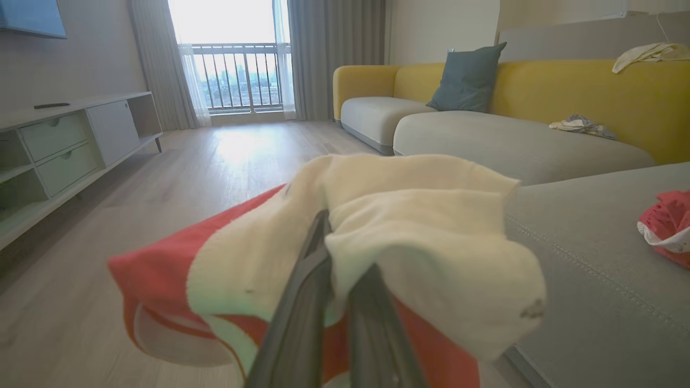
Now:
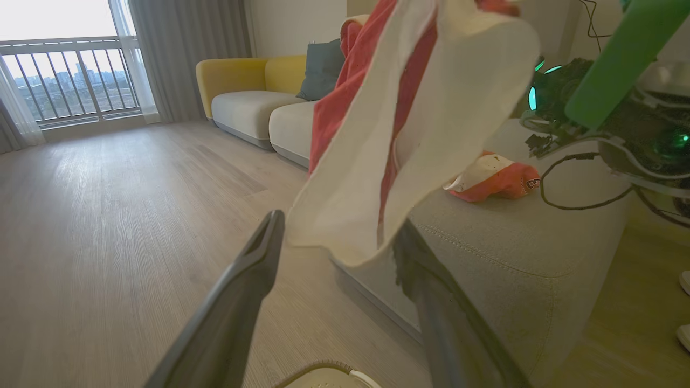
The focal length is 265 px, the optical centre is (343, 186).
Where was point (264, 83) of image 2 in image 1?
[393, 90]
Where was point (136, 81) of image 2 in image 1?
[283, 82]
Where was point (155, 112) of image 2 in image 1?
[293, 110]
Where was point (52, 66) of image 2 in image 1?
[225, 64]
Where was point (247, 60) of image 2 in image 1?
[380, 67]
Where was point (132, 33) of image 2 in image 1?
[287, 41]
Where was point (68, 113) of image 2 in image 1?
[230, 104]
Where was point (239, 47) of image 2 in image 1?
[373, 55]
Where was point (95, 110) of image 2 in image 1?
[249, 103]
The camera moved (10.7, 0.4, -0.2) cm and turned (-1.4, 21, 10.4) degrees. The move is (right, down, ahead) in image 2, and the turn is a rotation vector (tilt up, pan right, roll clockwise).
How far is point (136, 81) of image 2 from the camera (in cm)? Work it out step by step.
Match in image 1: (283, 82)
Lens distortion: small
Corrected for the turn = (283, 82) rotated by (1.4, -21, -10.4) degrees = (141, 79)
Disparity in x = 141 - 136 = 5 px, too small to triangulate
Depth ≈ 272.0 cm
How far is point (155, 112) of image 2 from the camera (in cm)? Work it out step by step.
Match in image 1: (293, 110)
Lens distortion: small
Corrected for the turn = (293, 110) rotated by (1.4, -21, -10.4) degrees = (162, 112)
Disparity in x = 162 - 155 = 7 px, too small to triangulate
Depth ≈ 287.3 cm
